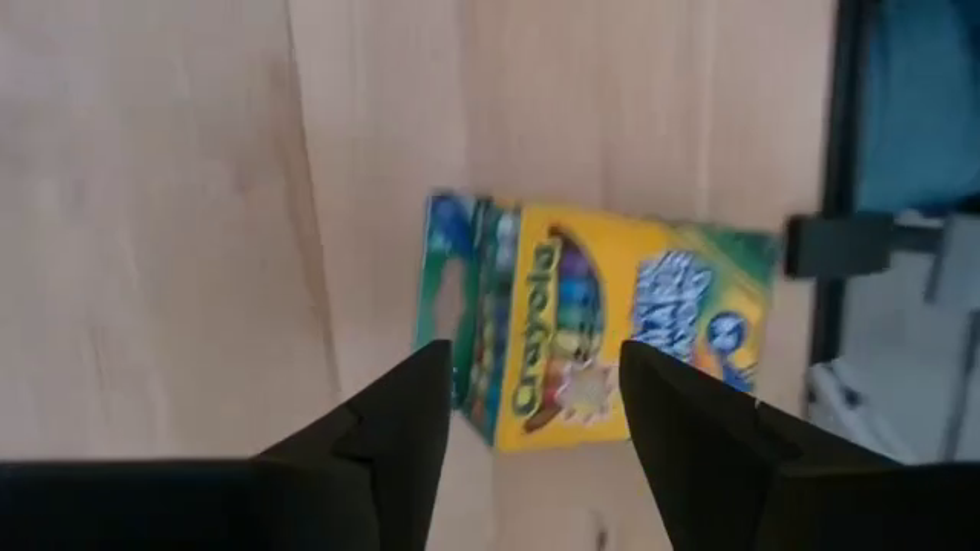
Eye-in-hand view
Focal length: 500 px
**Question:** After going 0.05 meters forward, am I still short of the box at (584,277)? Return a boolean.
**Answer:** false

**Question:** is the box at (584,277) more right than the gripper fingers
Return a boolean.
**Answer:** true

